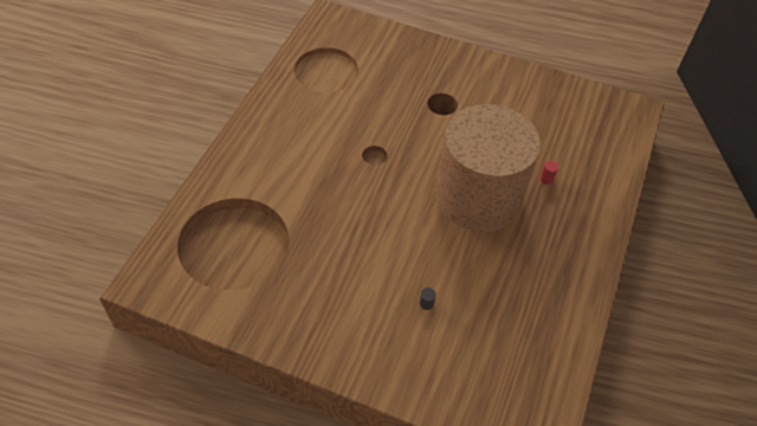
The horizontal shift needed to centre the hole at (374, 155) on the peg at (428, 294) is 74 mm.
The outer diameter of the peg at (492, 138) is 36 mm.
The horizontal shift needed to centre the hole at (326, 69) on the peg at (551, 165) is 114 mm.
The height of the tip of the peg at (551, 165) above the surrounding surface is 9 mm.
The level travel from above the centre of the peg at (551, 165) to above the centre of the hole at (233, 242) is 132 mm.
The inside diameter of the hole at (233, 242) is 43 mm.
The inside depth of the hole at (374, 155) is 4 mm.
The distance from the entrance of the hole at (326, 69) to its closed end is 3 mm.
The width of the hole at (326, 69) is 30 mm.
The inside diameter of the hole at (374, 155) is 11 mm.
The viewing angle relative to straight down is 36 deg.
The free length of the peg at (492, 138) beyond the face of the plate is 36 mm.
